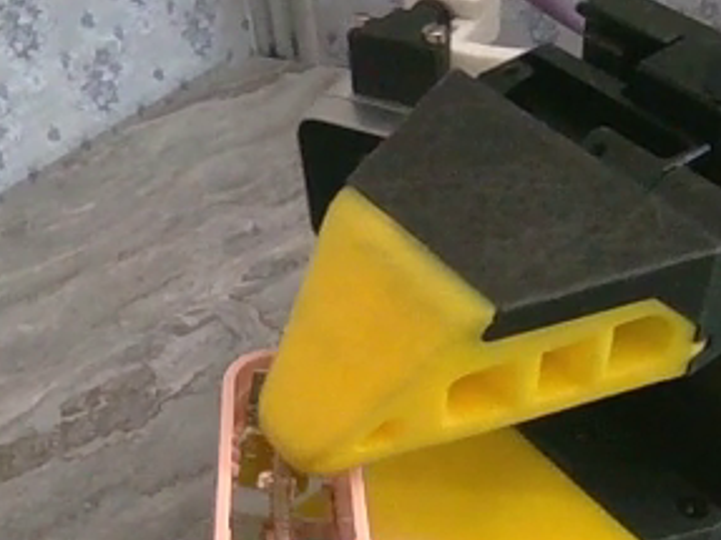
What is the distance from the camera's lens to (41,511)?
16.28 inches

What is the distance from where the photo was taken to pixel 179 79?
2.663ft

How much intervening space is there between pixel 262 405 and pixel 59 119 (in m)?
0.618

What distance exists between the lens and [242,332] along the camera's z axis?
0.509 meters

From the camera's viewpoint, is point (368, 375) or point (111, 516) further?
point (111, 516)

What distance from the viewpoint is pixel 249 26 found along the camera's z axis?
874 mm

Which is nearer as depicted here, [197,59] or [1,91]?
[1,91]

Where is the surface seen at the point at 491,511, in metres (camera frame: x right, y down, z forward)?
(0.024, 0.045, 0.185)

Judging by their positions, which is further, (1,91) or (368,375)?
(1,91)

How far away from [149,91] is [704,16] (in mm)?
418

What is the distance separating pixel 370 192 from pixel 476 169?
0.64 inches

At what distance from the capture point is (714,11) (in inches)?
26.90

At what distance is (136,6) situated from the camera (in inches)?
29.71

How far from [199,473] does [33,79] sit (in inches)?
14.94

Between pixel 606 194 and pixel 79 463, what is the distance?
1.151 ft

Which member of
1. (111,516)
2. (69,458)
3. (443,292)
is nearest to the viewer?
(443,292)

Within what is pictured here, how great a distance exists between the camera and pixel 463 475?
7.51 inches

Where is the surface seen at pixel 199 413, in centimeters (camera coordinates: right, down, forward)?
(-7.5, 6.7, 45.9)

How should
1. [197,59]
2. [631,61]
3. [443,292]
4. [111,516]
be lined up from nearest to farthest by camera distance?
[443,292] → [631,61] → [111,516] → [197,59]

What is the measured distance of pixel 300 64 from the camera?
821 millimetres

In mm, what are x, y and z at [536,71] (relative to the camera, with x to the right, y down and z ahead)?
(31, -36, 179)

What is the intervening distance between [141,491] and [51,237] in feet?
0.812

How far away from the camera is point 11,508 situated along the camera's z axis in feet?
1.367
